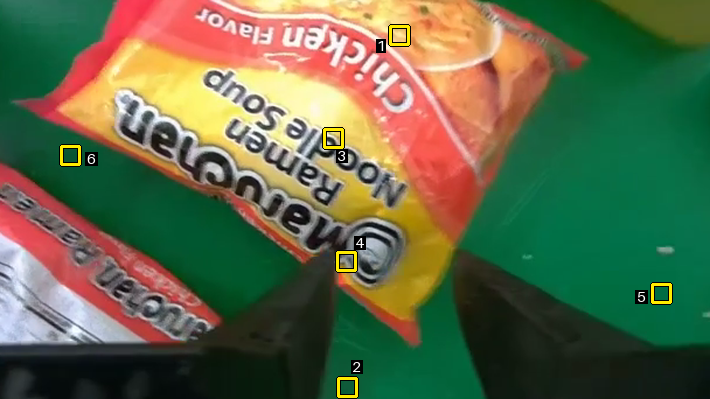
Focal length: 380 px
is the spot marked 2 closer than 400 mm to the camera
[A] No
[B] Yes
B
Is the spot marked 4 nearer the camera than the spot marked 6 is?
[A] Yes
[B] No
A
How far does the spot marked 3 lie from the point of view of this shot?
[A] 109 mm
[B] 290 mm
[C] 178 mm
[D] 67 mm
A
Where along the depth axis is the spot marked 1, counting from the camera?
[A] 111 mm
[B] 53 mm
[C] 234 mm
A
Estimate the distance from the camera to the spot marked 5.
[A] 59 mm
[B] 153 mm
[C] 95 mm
B
